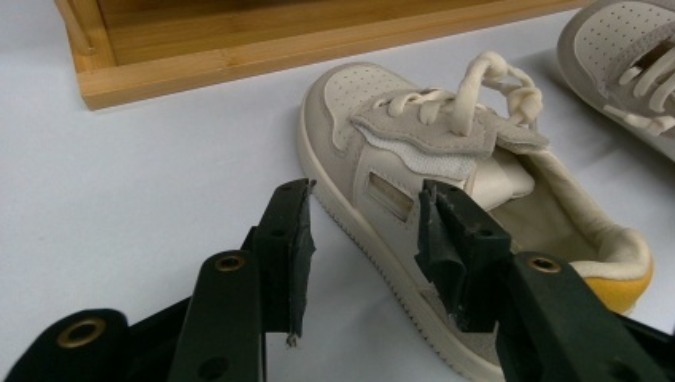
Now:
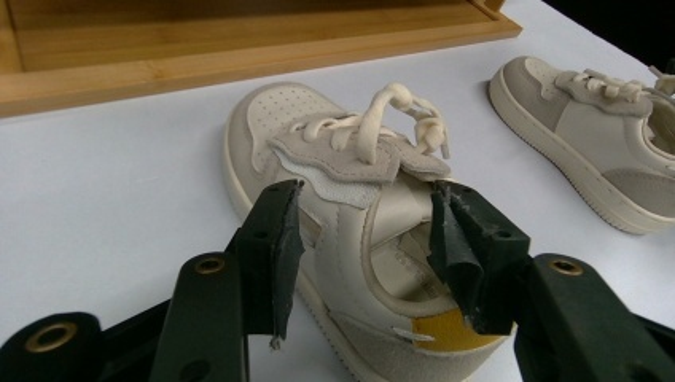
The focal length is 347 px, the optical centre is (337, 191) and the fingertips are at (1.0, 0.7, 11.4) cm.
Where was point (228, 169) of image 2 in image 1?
[306, 149]
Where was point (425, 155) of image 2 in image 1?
[520, 126]
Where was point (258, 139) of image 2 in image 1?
[338, 118]
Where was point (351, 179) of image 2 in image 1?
[444, 151]
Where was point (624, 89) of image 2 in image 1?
out of view
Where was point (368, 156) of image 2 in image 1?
[463, 128]
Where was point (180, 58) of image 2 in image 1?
[251, 45]
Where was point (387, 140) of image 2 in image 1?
[479, 112]
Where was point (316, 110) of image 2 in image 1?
[392, 88]
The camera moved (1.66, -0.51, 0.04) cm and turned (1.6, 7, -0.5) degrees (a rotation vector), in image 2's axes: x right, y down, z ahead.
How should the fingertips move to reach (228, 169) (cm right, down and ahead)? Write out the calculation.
Same point in image 1: (306, 149)
Lens distortion: small
With the camera's turn undone = (306, 149) rotated by (-1.6, -7, 0.5) degrees = (263, 158)
Shift in x = 263 - 228 = 35 px
Pixels from centre = 263 - 337 = -74 px
Depth = (focal length · move right - pixels from centre · move ahead) / shift = (347 · 1.66 - (-74) · 0.04) / 35 = (576.02 - (-2.96)) / 35 = 578.98 / 35 = 16.5 cm
Right of the camera = (x - centre x) · depth / focal length = (228 - 337) · 16.5 / 347 = -5.2 cm
Down from the camera = (y - centre y) · depth / focal length = (169 - 191) · 16.5 / 347 = -1.0 cm
Offset = (right, down, depth) - fingertips = (-5.2, -1.0, 16.5) - (1.0, 0.7, 11.4) = (-6.2, -1.7, 5.1) cm
Between the fingers? no
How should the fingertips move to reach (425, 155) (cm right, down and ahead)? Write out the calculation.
Same point in image 1: (520, 126)
Lens distortion: small
With the camera's turn undone = (520, 126) rotated by (-1.6, -7, 0.5) degrees = (469, 141)
Shift in x = 469 - 425 = 44 px
Pixels from centre = 469 - 337 = 132 px
Depth = (focal length · move right - pixels from centre · move ahead) / shift = (347 · 1.66 - 132 · 0.04) / 44 = (576.02 - 5.28) / 44 = 570.74 / 44 = 13.0 cm
Right of the camera = (x - centre x) · depth / focal length = (425 - 337) · 13.0 / 347 = 3.3 cm
Down from the camera = (y - centre y) · depth / focal length = (155 - 191) · 13.0 / 347 = -1.3 cm
Offset = (right, down, depth) - fingertips = (3.3, -1.3, 13.0) - (1.0, 0.7, 11.4) = (2.3, -2.0, 1.6) cm
Between the fingers? no
